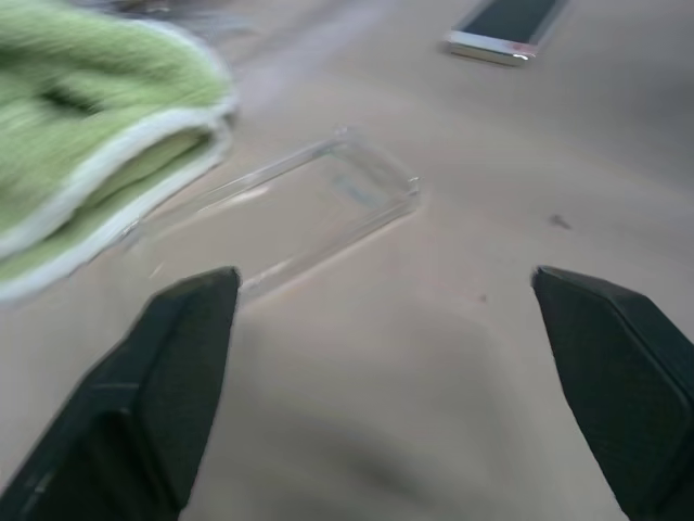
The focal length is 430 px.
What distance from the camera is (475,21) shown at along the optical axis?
26.6 centimetres

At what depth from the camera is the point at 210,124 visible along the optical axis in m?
0.20

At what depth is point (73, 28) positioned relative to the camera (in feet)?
0.56

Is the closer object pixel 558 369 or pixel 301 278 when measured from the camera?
pixel 558 369

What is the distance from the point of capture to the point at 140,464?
6.1 centimetres

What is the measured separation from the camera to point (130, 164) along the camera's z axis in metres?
0.18

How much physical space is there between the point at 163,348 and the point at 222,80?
182mm

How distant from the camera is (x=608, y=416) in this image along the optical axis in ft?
0.24

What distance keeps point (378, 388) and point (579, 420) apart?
55mm

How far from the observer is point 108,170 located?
0.564 ft

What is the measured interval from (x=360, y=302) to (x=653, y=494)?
0.321 ft

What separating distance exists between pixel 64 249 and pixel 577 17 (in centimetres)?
31.6

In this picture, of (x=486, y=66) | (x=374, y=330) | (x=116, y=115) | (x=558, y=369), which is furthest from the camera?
(x=486, y=66)

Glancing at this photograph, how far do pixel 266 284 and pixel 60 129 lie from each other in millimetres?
106

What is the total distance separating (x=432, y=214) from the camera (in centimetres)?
17.4

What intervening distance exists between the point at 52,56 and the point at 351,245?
0.482 feet

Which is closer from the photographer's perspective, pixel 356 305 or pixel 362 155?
pixel 356 305

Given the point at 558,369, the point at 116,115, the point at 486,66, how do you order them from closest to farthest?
the point at 558,369
the point at 116,115
the point at 486,66

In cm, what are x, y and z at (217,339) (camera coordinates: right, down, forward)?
(-2.6, 1.6, 8.6)

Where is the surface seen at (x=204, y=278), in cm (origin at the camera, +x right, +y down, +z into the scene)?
(-2.9, 0.3, 8.6)

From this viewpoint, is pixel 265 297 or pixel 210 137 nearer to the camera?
pixel 265 297

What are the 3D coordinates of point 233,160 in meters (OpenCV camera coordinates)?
(-0.055, -0.050, 0.209)

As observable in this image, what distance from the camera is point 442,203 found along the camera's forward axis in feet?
0.58
